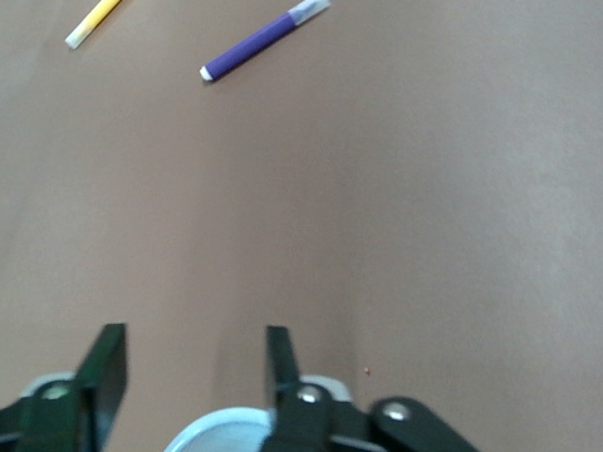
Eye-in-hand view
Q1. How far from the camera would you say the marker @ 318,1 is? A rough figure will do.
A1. 44 centimeters

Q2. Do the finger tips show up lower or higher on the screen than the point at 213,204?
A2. lower

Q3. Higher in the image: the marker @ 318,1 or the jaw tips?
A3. the marker @ 318,1

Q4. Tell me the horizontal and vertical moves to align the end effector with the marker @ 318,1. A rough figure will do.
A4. right 9 centimeters, up 18 centimeters

